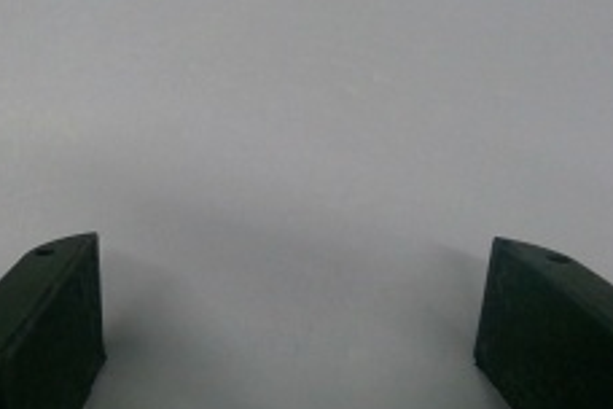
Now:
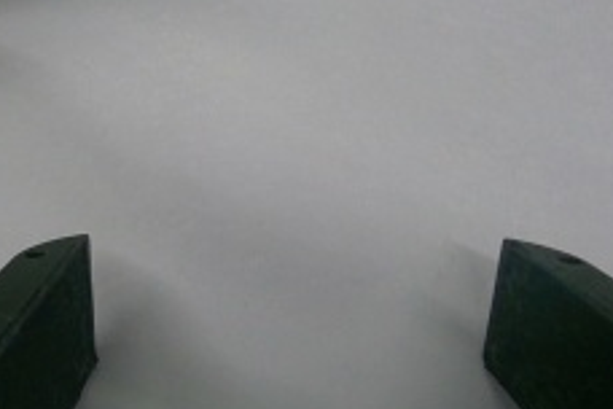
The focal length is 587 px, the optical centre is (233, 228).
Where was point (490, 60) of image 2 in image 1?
[347, 98]
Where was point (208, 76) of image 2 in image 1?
[51, 146]
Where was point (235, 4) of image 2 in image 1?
[80, 62]
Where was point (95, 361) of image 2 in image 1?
on the gripper
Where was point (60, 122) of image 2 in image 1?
out of view
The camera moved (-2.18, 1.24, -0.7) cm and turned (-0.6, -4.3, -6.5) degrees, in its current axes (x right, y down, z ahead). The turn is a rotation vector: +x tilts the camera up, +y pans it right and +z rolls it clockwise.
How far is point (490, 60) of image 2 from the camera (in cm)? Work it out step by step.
Same point in image 1: (347, 98)
Lens distortion: small
With the camera's turn undone = (347, 98) rotated by (0.6, 4.3, 6.5) degrees = (408, 106)
Disparity in x = 408 - 490 = -82 px
Pixels from centre = 408 - 233 = 175 px
Depth = (focal length * move right - pixels from centre * move ahead) / disparity = (587 * (-2.18) - 175 * (-0.7)) / (-82) = (-1279.66 - (-122.5)) / (-82) = -1157.16 / (-82) = 14.1 cm
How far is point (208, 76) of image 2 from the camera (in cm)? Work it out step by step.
Same point in image 1: (51, 146)
Lens distortion: small
With the camera's turn undone = (51, 146) rotated by (0.6, 4.3, 6.5) degrees = (108, 124)
Disparity in x = 108 - 208 = -100 px
Pixels from centre = 108 - 233 = -125 px
Depth = (focal length * move right - pixels from centre * move ahead) / disparity = (587 * (-2.18) - (-125) * (-0.7)) / (-100) = (-1279.66 - 87.5) / (-100) = -1367.16 / (-100) = 13.7 cm
